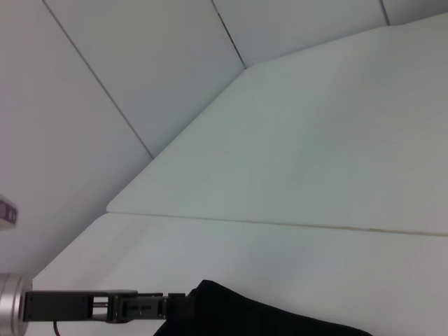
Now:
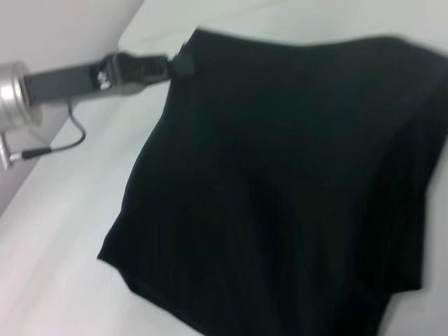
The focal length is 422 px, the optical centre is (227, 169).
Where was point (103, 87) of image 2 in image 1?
[96, 313]
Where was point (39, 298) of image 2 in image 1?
out of view
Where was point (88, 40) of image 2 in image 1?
[81, 198]
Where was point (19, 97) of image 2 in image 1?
[16, 310]
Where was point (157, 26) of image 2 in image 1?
[149, 202]
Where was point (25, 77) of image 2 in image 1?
[27, 293]
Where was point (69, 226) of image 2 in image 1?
out of view
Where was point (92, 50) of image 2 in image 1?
[83, 206]
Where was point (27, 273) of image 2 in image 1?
out of view
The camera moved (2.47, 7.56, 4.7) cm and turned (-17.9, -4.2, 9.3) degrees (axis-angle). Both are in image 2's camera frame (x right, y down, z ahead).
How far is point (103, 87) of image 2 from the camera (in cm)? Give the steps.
In image 1: (96, 313)
Lens distortion: small
Without the rotation = (96, 313) rotated by (17.9, 4.2, -9.3) degrees = (149, 190)
Parallax in y = 190 − 87 = 103 px
Pixels from centre = 190 − 169 = 21 px
Depth = (focal length × move down − pixels from centre × move ahead) / parallax = (422 × 7.56 − 21 × 4.7) / 103 = (3190.32 − 98.7) / 103 = 3091.62 / 103 = 30.0 cm
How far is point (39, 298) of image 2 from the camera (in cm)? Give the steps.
In image 1: out of view, so can't triangulate
Estimated depth ≈ 47.1 cm
